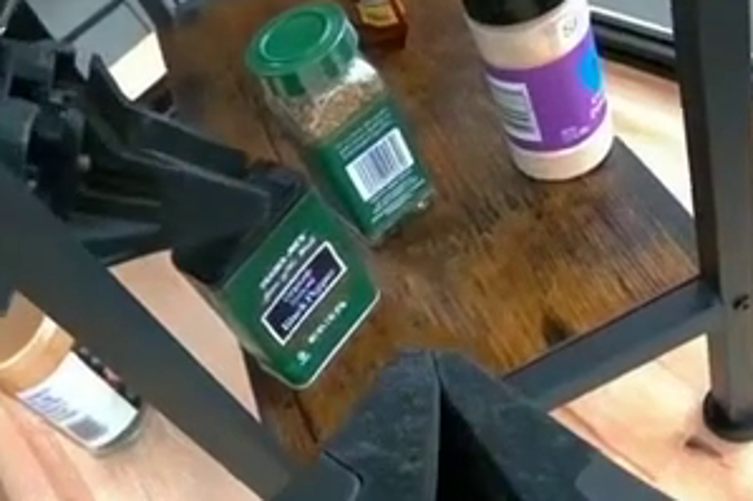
teleop here, will the green-lidded jar at pixel 331,99 fit between the pads at 7 centimeters open? Answer yes or no.
yes
Camera-to-green-lidded jar at pixel 331,99 range?
approximately 33.4 centimeters
What's the distance to the purple-white label from the camera position?
approximately 34.1 centimeters
The green-lidded jar at pixel 331,99 — real length?
approximately 10.8 centimeters
